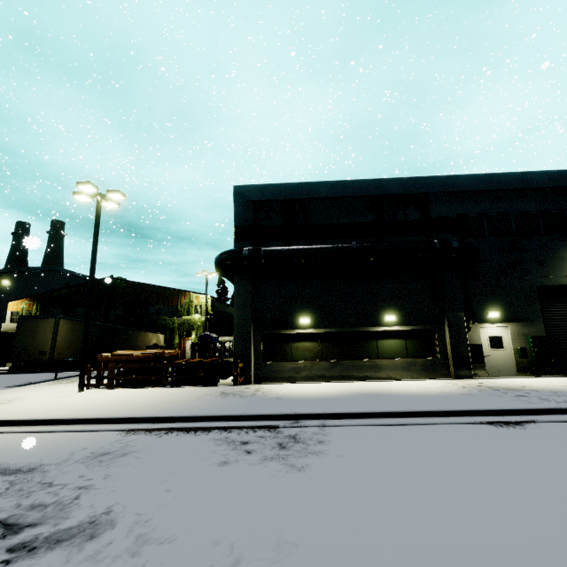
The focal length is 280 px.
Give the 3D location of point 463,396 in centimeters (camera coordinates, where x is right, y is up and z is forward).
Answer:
(620, -388, 975)

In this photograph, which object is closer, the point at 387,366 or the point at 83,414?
the point at 83,414

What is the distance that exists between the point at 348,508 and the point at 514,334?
15133 millimetres

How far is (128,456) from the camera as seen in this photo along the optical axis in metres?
6.18

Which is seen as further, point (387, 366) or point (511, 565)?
point (387, 366)

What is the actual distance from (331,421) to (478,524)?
4.61 meters

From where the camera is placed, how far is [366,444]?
254 inches

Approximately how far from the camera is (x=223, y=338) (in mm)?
35719

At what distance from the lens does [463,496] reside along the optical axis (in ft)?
14.0

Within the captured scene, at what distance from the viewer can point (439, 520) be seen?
12.3 ft

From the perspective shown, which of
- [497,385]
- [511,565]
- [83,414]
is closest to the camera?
[511,565]

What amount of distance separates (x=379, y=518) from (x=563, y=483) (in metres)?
3.30

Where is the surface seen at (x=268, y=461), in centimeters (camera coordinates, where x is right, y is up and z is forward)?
(-29, -358, 572)

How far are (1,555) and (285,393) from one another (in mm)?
8573

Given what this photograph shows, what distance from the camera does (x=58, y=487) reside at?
4.91m

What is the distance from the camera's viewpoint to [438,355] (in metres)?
14.5

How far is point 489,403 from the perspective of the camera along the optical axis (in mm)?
8703

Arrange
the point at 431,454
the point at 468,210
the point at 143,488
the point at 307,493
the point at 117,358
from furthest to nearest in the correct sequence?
1. the point at 468,210
2. the point at 117,358
3. the point at 431,454
4. the point at 143,488
5. the point at 307,493

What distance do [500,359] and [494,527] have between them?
45.0 feet

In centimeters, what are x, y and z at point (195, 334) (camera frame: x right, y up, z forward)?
(-1001, -578, 3219)

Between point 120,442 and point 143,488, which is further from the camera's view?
point 120,442

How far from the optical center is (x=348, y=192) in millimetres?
16047

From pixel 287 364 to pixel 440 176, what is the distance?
13480mm
